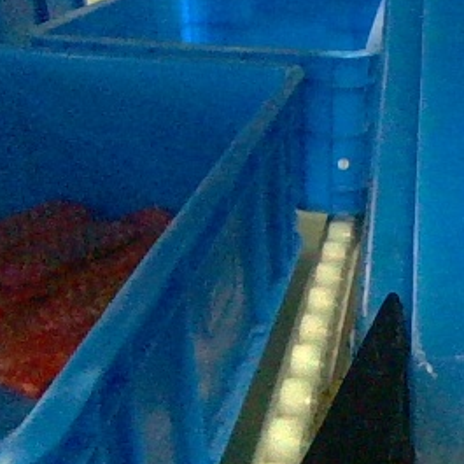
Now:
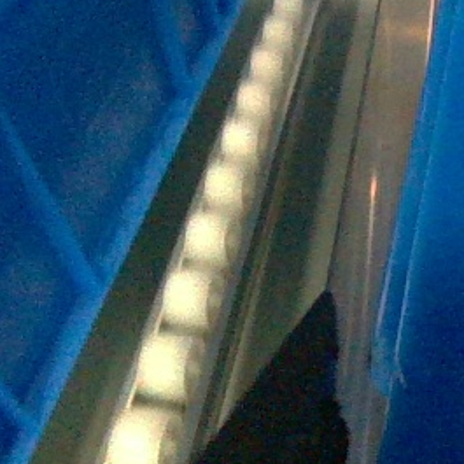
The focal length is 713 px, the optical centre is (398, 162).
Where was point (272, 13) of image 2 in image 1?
[321, 258]
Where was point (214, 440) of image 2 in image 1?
on the gripper
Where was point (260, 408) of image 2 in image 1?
on the gripper
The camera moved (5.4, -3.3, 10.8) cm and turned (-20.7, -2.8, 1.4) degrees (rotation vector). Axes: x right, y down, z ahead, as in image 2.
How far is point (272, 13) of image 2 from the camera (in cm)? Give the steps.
Match in image 1: (321, 258)
Lens distortion: small
Without the rotation = (321, 258) rotated by (20.7, 2.8, -1.4) degrees = (355, -1)
Parallax in x = 355 − 272 = 83 px
Pixels from centre = 355 − 398 = -43 px
Depth = (focal length × move right − pixels from centre × move ahead) ÷ parallax = (713 × 5.4 − (-43) × 10.8) ÷ 83 = (3850.2 − (-464.4)) ÷ 83 = 4314.6 ÷ 83 = 52.0 cm
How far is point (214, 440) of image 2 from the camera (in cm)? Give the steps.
Match in image 1: it moves with the camera, so can't triangulate
Estimated depth ≈ 7.5 cm
